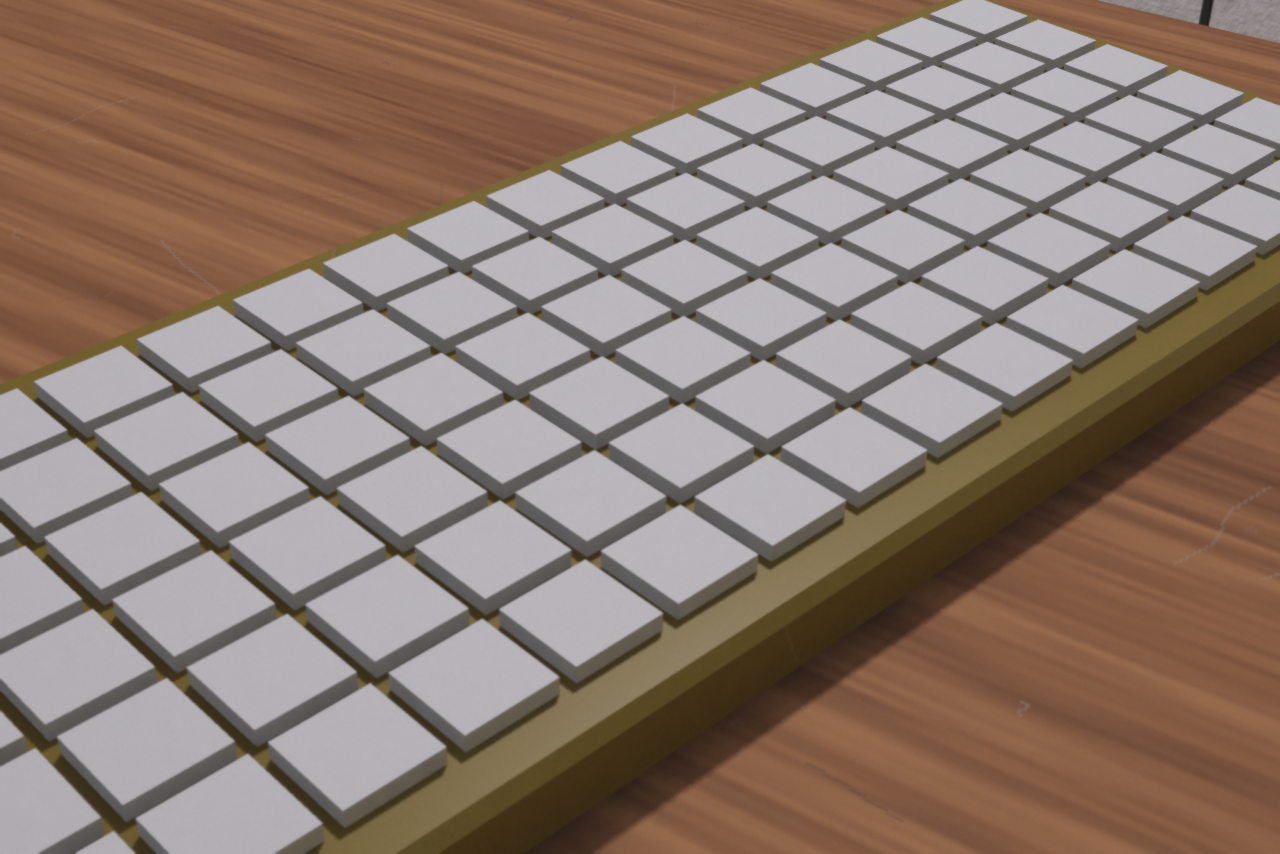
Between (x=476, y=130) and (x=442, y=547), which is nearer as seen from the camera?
(x=442, y=547)

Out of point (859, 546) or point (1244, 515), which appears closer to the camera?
point (859, 546)

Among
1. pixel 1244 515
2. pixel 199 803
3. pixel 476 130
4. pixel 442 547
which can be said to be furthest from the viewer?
pixel 476 130

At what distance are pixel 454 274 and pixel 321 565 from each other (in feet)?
0.272

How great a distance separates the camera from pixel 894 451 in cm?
28.9

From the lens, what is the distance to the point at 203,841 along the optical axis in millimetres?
222

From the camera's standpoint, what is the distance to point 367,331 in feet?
1.037

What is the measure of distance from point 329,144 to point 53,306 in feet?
0.269

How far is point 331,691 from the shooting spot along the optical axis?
24.5cm

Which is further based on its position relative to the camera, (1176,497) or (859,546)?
(1176,497)

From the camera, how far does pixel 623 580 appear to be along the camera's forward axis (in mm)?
267

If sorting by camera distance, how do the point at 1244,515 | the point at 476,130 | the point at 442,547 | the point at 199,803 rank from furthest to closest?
1. the point at 476,130
2. the point at 1244,515
3. the point at 442,547
4. the point at 199,803

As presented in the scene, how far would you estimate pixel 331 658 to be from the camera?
0.816ft

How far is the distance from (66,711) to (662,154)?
7.06 inches

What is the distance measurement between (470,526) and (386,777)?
5.1 cm

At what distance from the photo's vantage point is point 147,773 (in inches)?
9.09

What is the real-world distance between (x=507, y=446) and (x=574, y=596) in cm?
3.8

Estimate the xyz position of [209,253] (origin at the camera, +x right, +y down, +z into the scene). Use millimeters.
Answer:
(-86, -35, 372)

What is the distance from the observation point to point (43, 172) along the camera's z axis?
1.312 ft

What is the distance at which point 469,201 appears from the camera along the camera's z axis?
361 mm

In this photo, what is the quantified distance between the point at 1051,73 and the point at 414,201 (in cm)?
14.1

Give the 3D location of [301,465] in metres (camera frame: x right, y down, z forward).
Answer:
(-0.052, 0.006, 0.286)

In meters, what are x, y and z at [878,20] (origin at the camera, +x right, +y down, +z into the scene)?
(0.060, -0.103, 0.472)
